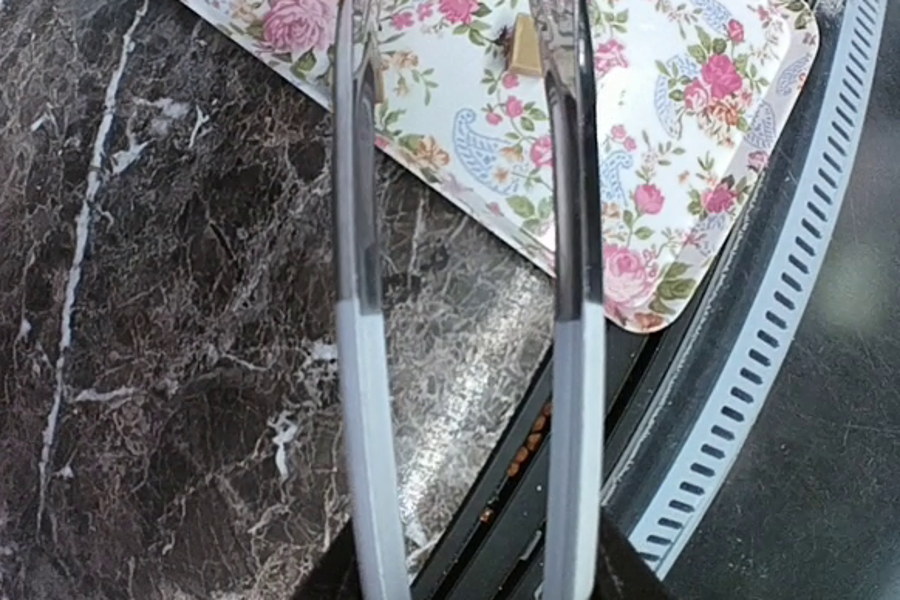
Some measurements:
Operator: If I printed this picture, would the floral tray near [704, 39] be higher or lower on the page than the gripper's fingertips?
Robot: higher
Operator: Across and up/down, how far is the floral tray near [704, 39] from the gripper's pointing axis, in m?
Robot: right: 0.116 meters, up: 0.085 meters
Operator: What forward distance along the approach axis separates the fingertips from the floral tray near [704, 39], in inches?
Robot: 7.6 inches
